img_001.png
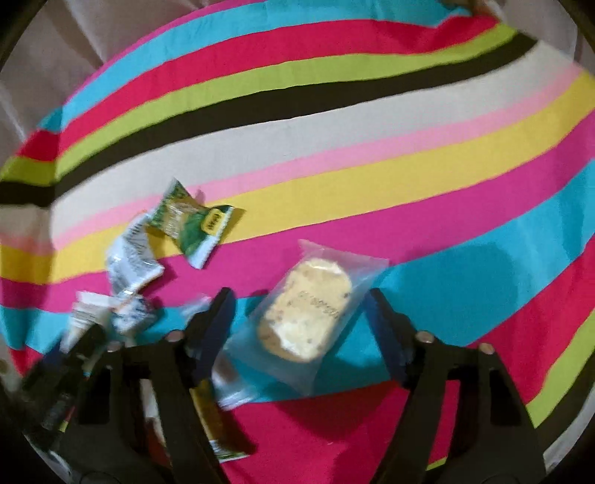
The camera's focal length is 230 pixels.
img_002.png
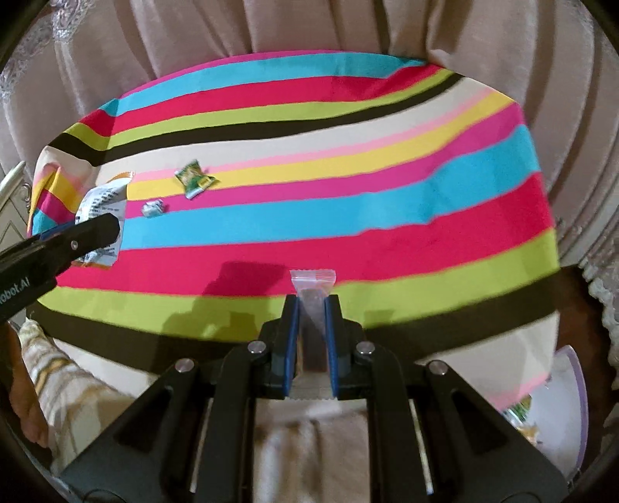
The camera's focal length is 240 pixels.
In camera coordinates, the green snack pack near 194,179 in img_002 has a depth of 0.321 m.
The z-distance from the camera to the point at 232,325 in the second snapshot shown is 0.199 m.
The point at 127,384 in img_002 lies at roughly 0.151 m from the camera.
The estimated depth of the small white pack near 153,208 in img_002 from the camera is 0.289 m.
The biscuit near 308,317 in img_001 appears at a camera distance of 0.107 m.
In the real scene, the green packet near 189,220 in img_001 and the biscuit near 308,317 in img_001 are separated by 0.105 m, point to point.
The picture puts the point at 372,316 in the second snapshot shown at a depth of 0.198 m.
